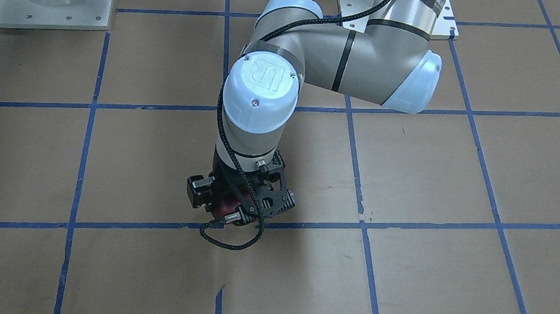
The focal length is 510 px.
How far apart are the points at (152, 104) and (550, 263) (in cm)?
75.8
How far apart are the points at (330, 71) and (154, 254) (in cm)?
44.3
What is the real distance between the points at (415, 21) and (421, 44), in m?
0.027
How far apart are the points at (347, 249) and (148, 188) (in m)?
0.357
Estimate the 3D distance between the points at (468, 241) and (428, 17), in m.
0.453
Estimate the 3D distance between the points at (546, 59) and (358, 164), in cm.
50.4
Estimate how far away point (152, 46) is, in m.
1.037
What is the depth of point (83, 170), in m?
0.897
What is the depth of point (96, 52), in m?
1.031
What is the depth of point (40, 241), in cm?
82.7
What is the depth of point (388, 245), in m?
0.848
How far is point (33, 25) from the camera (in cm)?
104.1
